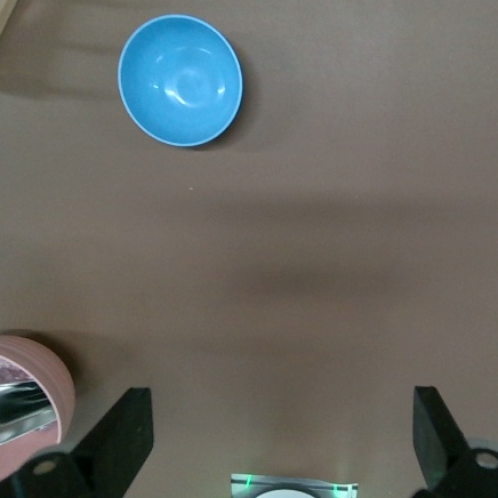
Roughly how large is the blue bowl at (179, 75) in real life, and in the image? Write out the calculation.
Actual span ≈ 13.4 cm
Opposite edges: (179, 15), (179, 145)
Span in pixels = 145 - 15 = 130 px
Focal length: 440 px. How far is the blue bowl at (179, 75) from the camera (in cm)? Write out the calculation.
Distance = focal length × actual span / span in pixels = 440 × 13.4 / 130 = 45.4 cm
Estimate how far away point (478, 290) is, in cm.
56.9
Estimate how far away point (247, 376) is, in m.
0.617
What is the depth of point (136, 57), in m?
0.471
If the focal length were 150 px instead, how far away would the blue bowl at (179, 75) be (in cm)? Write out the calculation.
Distance = focal length × actual span / span in pixels = 150 × 13.4 / 130 = 15.5 cm
